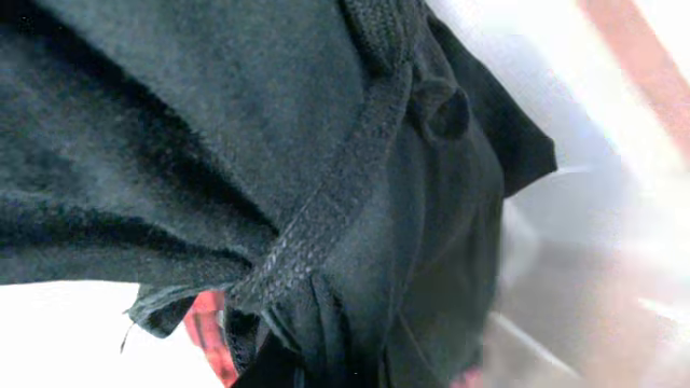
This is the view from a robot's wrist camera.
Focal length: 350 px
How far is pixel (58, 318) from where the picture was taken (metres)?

0.235

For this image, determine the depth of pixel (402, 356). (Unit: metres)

0.062

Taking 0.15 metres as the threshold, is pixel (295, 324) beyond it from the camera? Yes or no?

no

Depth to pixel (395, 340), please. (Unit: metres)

0.067

